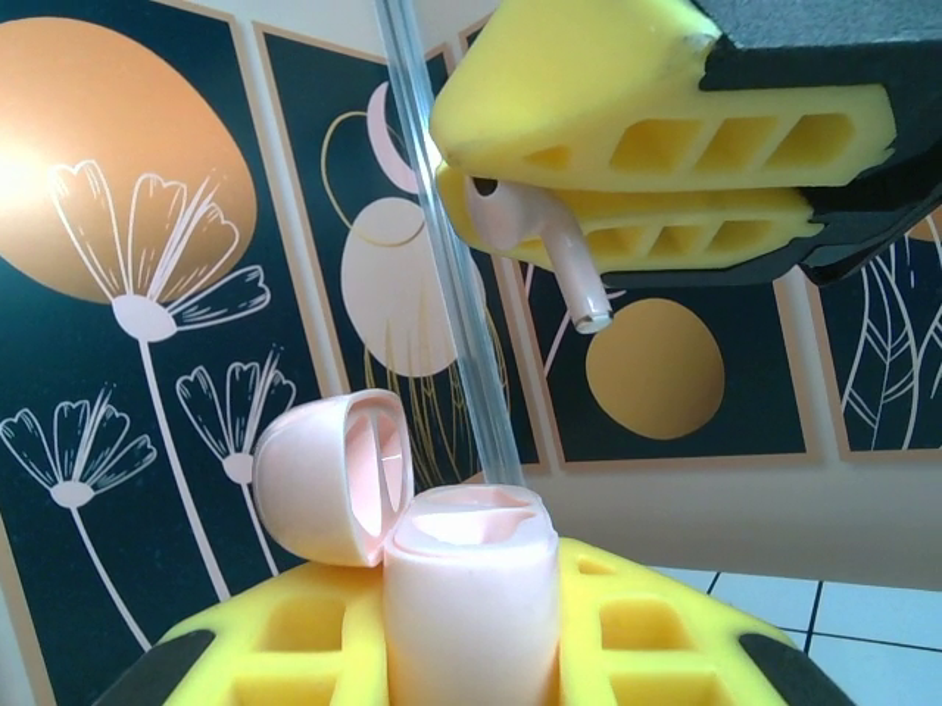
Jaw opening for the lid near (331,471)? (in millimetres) 23 millimetres
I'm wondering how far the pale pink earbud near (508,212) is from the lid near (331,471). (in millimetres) 46 millimetres
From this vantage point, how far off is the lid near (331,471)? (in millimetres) 68 millimetres
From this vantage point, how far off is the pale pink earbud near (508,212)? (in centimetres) 8.7 centimetres
